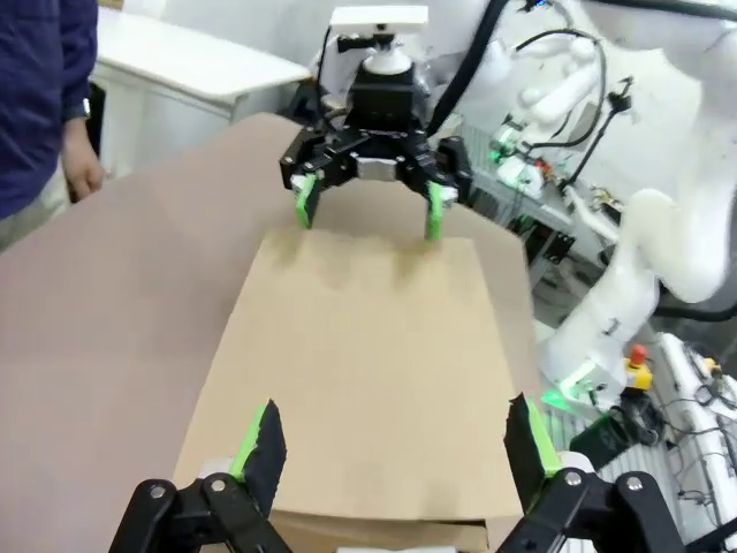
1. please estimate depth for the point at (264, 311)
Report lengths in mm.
around 282 mm
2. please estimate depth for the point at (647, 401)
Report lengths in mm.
around 719 mm
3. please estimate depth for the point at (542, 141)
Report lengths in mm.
around 1571 mm
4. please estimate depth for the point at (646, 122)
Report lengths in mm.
around 2532 mm
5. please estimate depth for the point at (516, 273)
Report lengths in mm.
around 687 mm
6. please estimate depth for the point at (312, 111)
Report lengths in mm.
around 2787 mm
